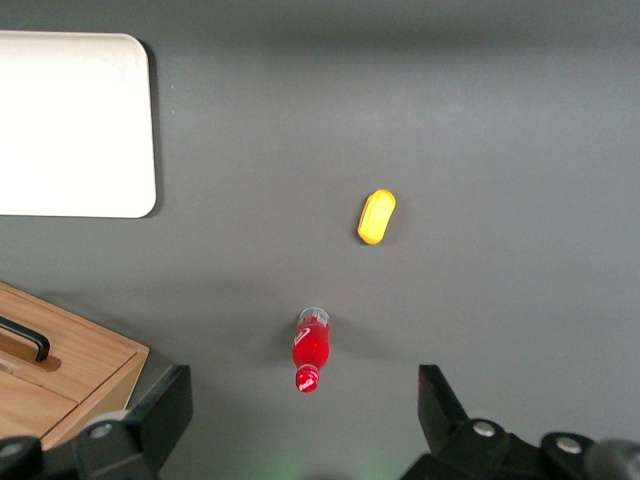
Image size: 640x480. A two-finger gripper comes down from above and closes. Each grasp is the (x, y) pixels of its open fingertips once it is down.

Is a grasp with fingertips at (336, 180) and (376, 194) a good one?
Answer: No

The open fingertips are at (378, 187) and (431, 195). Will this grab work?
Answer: No

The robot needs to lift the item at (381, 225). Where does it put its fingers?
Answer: [[356, 208], [391, 221]]

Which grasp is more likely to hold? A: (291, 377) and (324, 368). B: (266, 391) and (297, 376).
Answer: A

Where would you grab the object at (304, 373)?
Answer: [[288, 370], [326, 372]]

